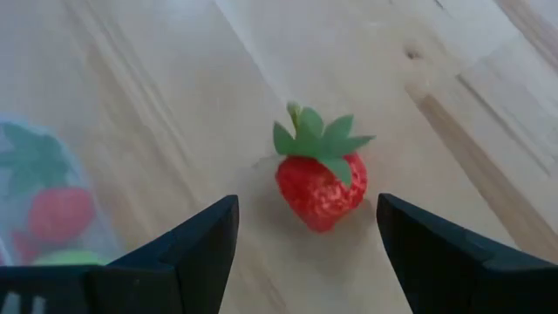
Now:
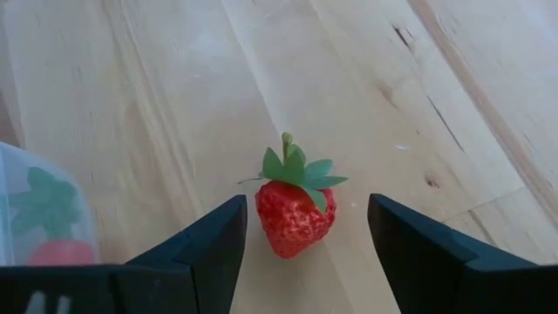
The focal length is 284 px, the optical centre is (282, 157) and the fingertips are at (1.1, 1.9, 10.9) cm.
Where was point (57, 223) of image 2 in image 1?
[52, 177]
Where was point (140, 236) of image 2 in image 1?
[135, 182]
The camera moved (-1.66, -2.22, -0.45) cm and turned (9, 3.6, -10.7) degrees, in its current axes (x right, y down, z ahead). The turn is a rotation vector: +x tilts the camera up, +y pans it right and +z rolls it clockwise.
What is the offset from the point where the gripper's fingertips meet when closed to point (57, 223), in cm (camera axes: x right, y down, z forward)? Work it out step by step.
Match in image 1: (52, 177)
Lens distortion: small
Without the rotation = (52, 177) rotated by (-9, -3.6, 10.7) degrees = (14, 177)
Disparity in y = 177 - 223 = -46 px
Pixels from centre = 177 - 157 = 20 px
Depth = (focal length · move down - pixels from centre · move ahead) / disparity = (284 · (-2.22) - 20 · (-0.45)) / (-46) = (-630.48 - (-9)) / (-46) = -621.48 / (-46) = 13.5 cm
Right of the camera ≈ -10.9 cm
Down from the camera ≈ 3.2 cm
From the fingertips = (right, down, depth) - fingertips = (-10.9, 3.2, 13.5) - (1.1, 1.9, 10.9) = (-12.0, 1.3, 2.6) cm
Between the fingers? no
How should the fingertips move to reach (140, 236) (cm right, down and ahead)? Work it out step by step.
Match in image 1: (135, 182)
Lens distortion: small
Without the rotation = (135, 182) rotated by (-9, -3.6, 10.7) degrees = (102, 198)
Disparity in x = 102 - 140 = -38 px
Pixels from centre = 102 - 282 = -180 px
Depth = (focal length · move right - pixels from centre · move ahead) / disparity = (284 · (-1.66) - (-180) · (-0.45)) / (-38) = (-471.44 - 81) / (-38) = -552.44 / (-38) = 14.5 cm
Right of the camera = (x - centre x) · depth / focal length = (140 - 282) · 14.5 / 284 = -7.2 cm
Down from the camera = (y - centre y) · depth / focal length = (236 - 157) · 14.5 / 284 = 4.0 cm
From the fingertips = (right, down, depth) - fingertips = (-7.2, 4.0, 14.5) - (1.1, 1.9, 10.9) = (-8.3, 2.1, 3.6) cm
Between the fingers? no
